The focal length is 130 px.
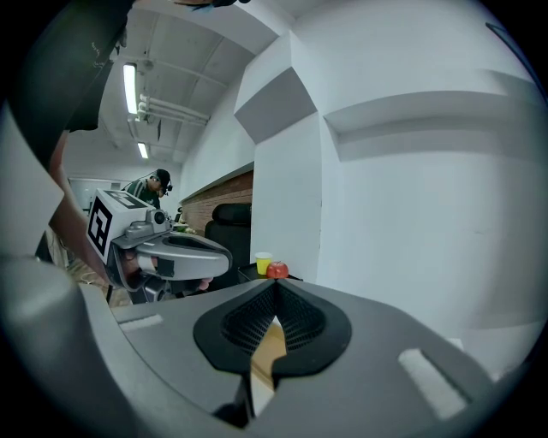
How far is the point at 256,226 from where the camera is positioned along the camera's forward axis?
663 mm

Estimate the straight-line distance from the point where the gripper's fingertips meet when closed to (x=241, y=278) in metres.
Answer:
0.464

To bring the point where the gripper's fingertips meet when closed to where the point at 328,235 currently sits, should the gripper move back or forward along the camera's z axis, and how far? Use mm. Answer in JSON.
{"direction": "forward", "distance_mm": 335}

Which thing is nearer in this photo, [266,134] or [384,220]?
[384,220]

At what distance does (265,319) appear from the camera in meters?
0.085

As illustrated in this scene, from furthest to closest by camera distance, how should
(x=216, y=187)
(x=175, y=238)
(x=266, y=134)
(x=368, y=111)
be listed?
(x=216, y=187) → (x=266, y=134) → (x=368, y=111) → (x=175, y=238)

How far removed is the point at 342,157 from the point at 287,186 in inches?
11.67

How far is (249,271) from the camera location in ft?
1.690

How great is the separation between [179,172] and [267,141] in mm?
5115

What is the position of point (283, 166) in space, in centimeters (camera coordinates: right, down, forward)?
(3.8, -21.2, 53.3)

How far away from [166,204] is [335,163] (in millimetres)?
5368

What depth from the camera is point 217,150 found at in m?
1.290

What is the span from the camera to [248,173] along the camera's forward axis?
3.520 ft

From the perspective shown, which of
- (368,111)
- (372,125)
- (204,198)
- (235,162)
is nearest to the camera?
(368,111)

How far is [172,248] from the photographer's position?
11.1 cm

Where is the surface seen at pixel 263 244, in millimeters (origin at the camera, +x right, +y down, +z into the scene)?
(-57, 140, 619)

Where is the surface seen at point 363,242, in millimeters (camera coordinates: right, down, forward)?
(365, 111, 467)

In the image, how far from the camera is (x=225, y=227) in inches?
37.24

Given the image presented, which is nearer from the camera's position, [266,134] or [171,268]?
[171,268]

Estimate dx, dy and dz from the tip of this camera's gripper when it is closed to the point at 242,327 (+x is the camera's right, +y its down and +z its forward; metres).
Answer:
(-0.012, 0.013, -0.046)

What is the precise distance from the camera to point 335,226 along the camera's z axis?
48.0cm

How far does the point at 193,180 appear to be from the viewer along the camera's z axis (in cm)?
216.2

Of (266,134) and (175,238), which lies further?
(266,134)

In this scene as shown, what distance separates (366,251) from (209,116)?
9.133 ft

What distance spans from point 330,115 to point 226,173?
92.6 centimetres

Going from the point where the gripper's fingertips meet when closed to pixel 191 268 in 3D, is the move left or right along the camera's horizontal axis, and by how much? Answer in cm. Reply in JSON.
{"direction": "left", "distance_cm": 7.3}

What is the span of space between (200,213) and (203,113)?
1.944 meters
